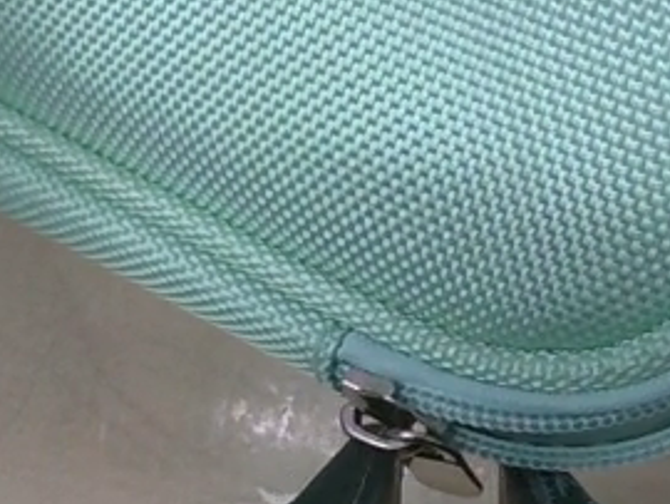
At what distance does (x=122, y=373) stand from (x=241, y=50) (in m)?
0.131

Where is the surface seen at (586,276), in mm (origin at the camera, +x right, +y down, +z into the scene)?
(29, 3, 110)

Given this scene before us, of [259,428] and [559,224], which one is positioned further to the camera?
[259,428]

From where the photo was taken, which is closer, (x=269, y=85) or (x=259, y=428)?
(x=269, y=85)

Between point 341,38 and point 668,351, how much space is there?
0.052 m

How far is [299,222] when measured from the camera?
0.121 m

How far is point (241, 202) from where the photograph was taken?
4.85 inches

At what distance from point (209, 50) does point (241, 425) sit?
119 millimetres

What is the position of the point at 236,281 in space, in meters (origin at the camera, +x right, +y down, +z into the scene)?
(-0.012, 0.004, 0.125)

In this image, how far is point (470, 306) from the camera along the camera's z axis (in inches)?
4.57

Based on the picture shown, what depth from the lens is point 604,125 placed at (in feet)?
0.356

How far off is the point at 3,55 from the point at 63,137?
1.3 centimetres

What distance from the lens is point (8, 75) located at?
0.134m

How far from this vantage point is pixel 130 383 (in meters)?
0.233

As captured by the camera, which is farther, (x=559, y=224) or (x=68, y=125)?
(x=68, y=125)

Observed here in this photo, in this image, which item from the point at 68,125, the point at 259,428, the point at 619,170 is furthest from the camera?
the point at 259,428

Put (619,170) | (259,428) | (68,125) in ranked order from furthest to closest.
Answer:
(259,428) > (68,125) > (619,170)

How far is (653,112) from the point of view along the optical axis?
4.23 inches

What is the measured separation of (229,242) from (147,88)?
0.021 metres

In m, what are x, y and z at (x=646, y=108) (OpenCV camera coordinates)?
(0.035, -0.016, 0.108)

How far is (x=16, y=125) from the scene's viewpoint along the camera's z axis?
5.32 inches

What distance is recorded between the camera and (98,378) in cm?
23.6
